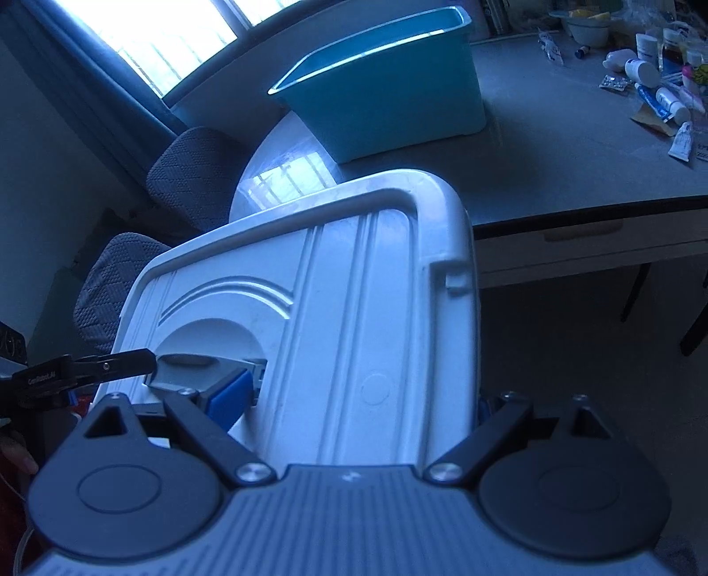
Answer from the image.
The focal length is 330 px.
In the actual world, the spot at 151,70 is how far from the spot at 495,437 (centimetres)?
~170.5 cm
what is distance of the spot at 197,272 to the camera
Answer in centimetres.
Approximately 21.2 cm.
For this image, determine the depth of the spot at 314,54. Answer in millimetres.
Its depth is about 496 mm.
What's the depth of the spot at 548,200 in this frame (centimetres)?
I'd estimate 29.9 cm.
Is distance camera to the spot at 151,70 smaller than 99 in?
yes
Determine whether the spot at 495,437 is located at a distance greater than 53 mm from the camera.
yes
